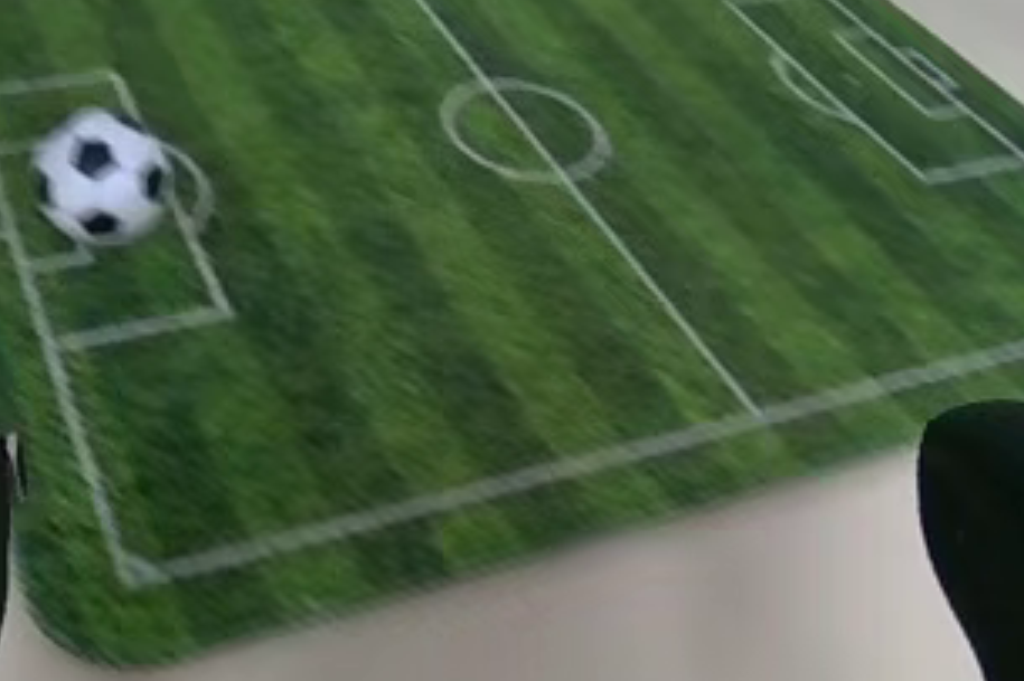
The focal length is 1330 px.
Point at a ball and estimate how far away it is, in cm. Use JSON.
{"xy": [102, 169], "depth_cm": 22.7}
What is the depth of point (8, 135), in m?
0.259
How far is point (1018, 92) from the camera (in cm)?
32.0
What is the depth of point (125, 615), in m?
0.181
